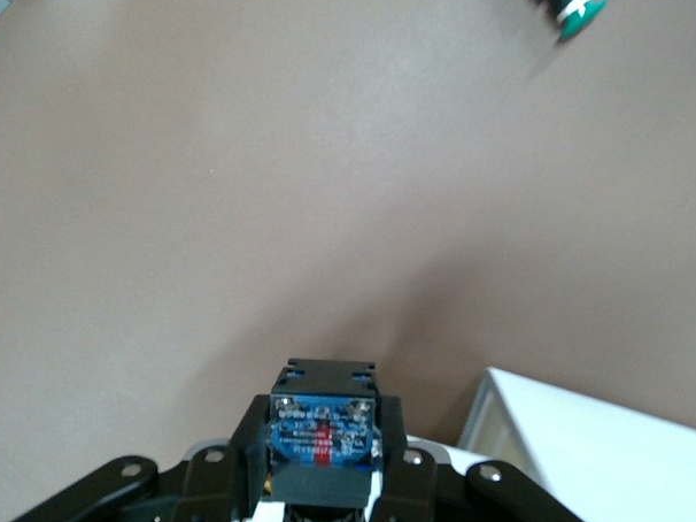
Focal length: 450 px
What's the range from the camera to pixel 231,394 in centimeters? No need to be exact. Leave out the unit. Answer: 47
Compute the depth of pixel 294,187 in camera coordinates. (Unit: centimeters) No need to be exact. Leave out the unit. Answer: 42
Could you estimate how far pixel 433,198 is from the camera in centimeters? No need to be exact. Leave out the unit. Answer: 41
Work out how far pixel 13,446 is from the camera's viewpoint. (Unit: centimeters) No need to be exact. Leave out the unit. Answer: 51
